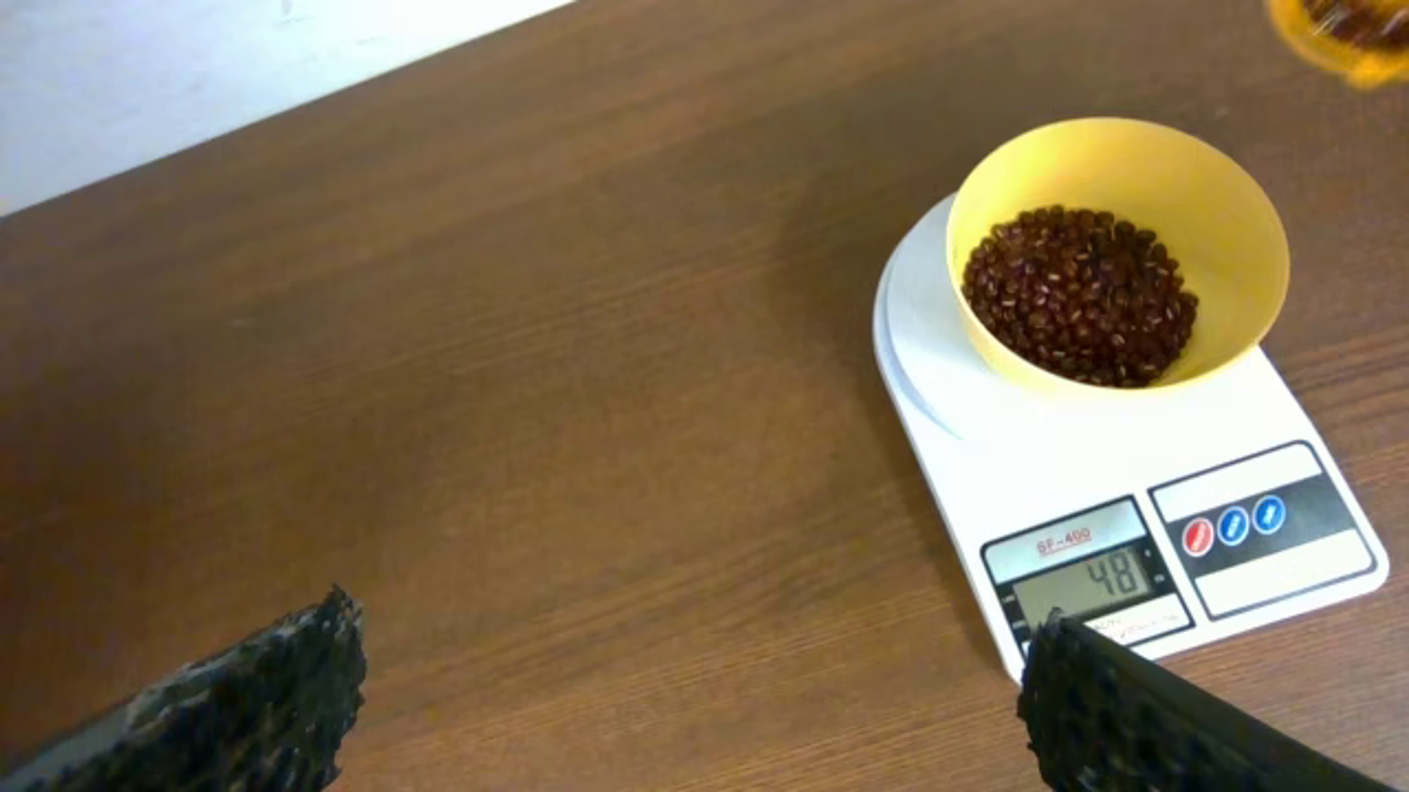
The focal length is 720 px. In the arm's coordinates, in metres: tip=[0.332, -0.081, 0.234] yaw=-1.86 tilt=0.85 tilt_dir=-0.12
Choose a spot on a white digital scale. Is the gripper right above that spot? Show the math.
White digital scale: pixel (1161, 518)
Spot straight below the gripper: (805, 672)
Offset right in the image ≈ 0.151 m
Offset up in the image ≈ 0.058 m
Image right, in the arm's axes = (cos(yaw), sin(yaw)) = (cos(-1.86), sin(-1.86)) = (-0.285, -0.958)
Image up, in the arm's axes = (-sin(yaw), cos(yaw)) = (0.958, -0.285)
Move = offset right * image right + offset up * image up = 0.151 * (-0.285, -0.958) + 0.058 * (0.958, -0.285) = (0.013, -0.161) m
New position = tip + move = (0.332, -0.081) + (0.013, -0.161) = (0.345, -0.242) m
Distance to move = sqrt(0.013^2 + (-0.161)^2) = 0.162 m
Lined up (within 0.02 m)? 0.162 >= 0.02, so no
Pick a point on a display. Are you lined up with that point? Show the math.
Display: pixel (1093, 584)
Spot straight below the gripper: (805, 672)
Offset right in the image ≈ 0.119 m
Offset up in the image ≈ 0.033 m
Image right, in the arm's axes = (cos(yaw), sin(yaw)) = (cos(-1.86), sin(-1.86)) = (-0.285, -0.958)
Image up, in the arm's axes = (-sin(yaw), cos(yaw)) = (0.958, -0.285)
Move = offset right * image right + offset up * image up = 0.119 * (-0.285, -0.958) + 0.033 * (0.958, -0.285) = (-0.002, -0.123) m
New position = tip + move = (0.332, -0.081) + (-0.002, -0.123) = (0.330, -0.204) m
Distance to move = sqrt((-0.002)^2 + (-0.123)^2) = 0.123 m
Lined up (within 0.02 m)? 0.123 >= 0.02, so no
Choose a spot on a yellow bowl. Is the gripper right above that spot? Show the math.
Yellow bowl: pixel (1123, 166)
Spot straight below the gripper: (805, 672)
Offset right in the image ≈ 0.147 m
Offset up in the image ≈ 0.197 m
Image right, in the arm's axes = (cos(yaw), sin(yaw)) = (cos(-1.86), sin(-1.86)) = (-0.285, -0.958)
Image up, in the arm's axes = (-sin(yaw), cos(yaw)) = (0.958, -0.285)
Move = offset right * image right + offset up * image up = 0.147 * (-0.285, -0.958) + 0.197 * (0.958, -0.285) = (0.147, -0.197) m
New position = tip + move = (0.332, -0.081) + (0.147, -0.197) = (0.479, -0.278) m
Distance to move = sqrt(0.147^2 + (-0.197)^2) = 0.246 m
Lined up (within 0.02 m)? 0.246 >= 0.02, so no
